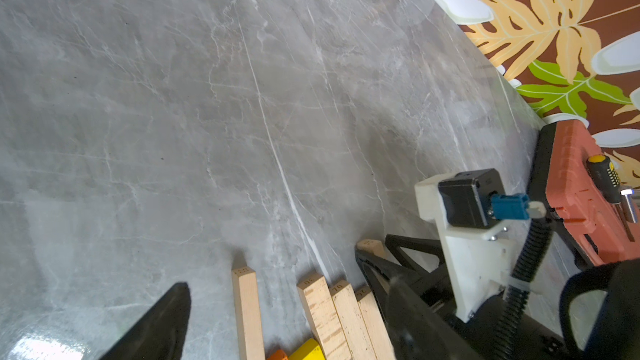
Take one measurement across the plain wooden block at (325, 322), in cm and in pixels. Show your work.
Actual span ≈ 2.7 cm
Edges: (311, 328), (338, 318)
Span in the image = √((338 - 311)² + (328 - 318)²) = 29 px
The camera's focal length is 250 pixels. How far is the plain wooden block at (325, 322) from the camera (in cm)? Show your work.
Distance = focal length × actual span / span in the image = 250 × 2.7 / 29 = 23.3 cm
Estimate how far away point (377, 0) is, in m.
0.367
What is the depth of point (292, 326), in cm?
23.1
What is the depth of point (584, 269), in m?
0.470
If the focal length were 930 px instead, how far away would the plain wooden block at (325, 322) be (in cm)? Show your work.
Distance = focal length × actual span / span in the image = 930 × 2.7 / 29 = 86.6 cm
